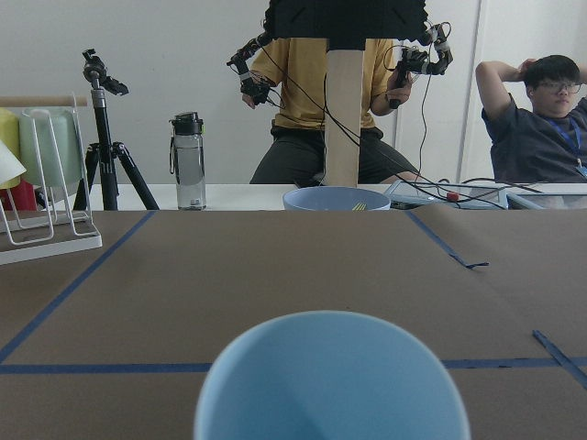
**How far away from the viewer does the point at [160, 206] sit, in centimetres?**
About 106.5 centimetres.

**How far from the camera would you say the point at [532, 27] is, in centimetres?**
About 241.0 centimetres.

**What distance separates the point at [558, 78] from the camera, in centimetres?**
About 173.8 centimetres.

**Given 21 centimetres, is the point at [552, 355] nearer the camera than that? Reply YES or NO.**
NO.

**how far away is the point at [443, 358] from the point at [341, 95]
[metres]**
About 1.009 metres.

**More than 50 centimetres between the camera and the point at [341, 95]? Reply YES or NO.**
YES.

